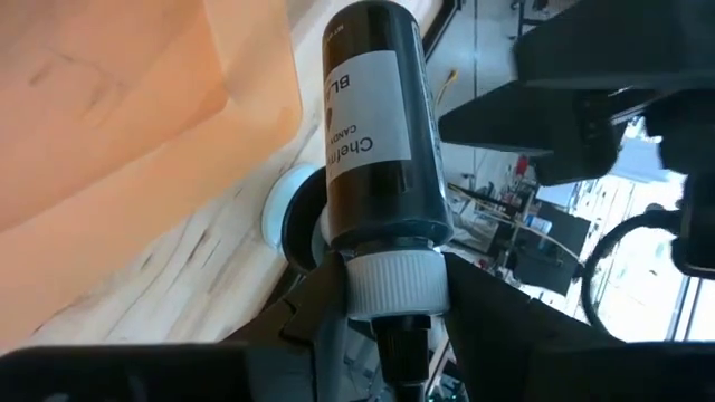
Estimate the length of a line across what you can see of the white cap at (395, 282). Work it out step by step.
True size: about 1.5 cm
Endpoints: (394, 251), (398, 314)
Apparent size = sqrt((398 - 394)^2 + (314 - 251)^2) = 63 px
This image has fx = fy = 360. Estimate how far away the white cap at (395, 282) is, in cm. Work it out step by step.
Distance from the camera = focal length * true size / apparent size = 360 * 1.5 / 63 = 8.6 cm
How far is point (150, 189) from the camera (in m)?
0.229
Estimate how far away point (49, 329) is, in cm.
23.4
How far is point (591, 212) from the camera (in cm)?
358.4
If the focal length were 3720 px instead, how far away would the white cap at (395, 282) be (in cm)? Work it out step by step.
Distance from the camera = focal length * true size / apparent size = 3720 * 1.5 / 63 = 88.6 cm
